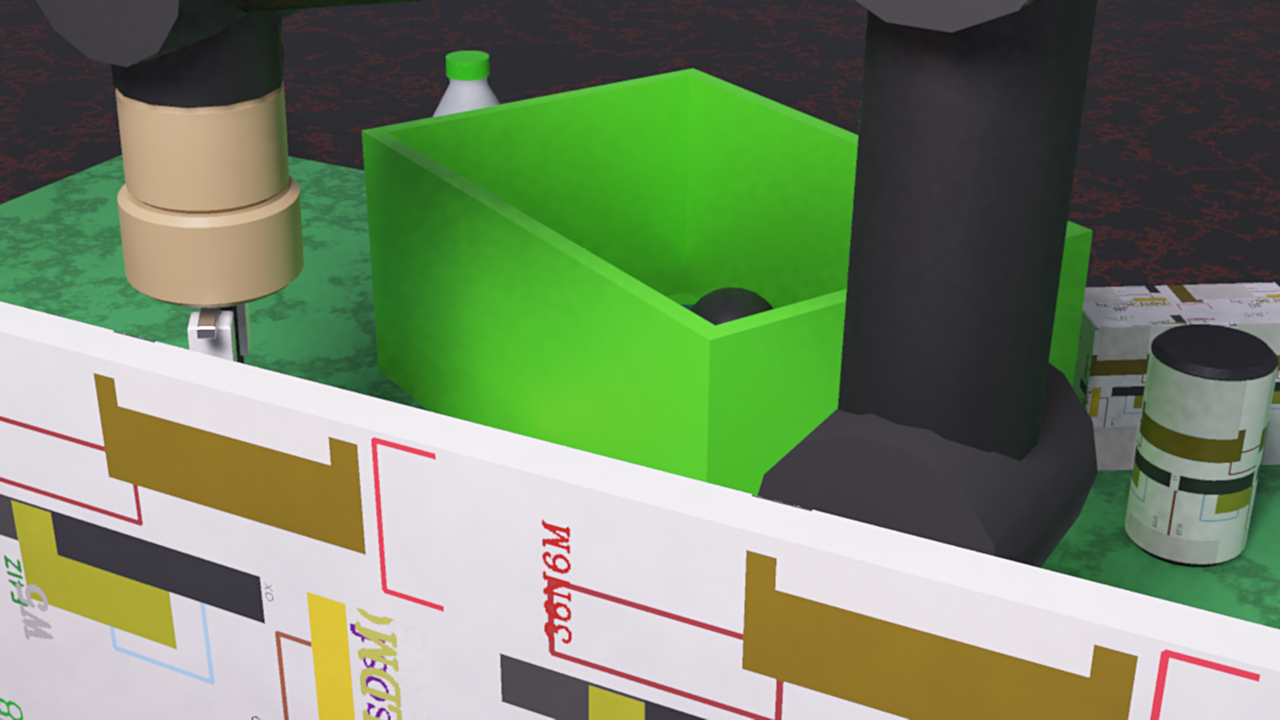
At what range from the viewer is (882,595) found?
505 millimetres

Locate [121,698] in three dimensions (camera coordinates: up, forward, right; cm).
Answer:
(-13.8, 70.0, -21.1)

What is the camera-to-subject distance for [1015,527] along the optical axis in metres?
0.61

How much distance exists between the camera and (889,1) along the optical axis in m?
0.54

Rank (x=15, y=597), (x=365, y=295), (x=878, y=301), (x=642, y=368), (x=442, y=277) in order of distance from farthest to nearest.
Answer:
1. (x=365, y=295)
2. (x=442, y=277)
3. (x=642, y=368)
4. (x=15, y=597)
5. (x=878, y=301)

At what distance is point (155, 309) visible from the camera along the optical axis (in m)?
1.26

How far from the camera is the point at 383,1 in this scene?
0.70 metres

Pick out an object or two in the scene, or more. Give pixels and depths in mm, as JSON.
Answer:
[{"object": "can", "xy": [1200, 444], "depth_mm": 918}]

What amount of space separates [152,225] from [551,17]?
3804 mm

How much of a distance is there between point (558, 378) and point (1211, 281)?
2.21 metres

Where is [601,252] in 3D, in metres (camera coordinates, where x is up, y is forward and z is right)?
(0.077, 1.232, -0.028)

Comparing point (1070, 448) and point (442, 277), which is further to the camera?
point (442, 277)

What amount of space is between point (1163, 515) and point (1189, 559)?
0.095ft

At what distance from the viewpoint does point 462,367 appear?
106.0cm

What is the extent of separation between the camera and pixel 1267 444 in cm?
105.1

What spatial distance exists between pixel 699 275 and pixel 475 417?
271 mm

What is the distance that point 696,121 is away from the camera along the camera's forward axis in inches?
48.20
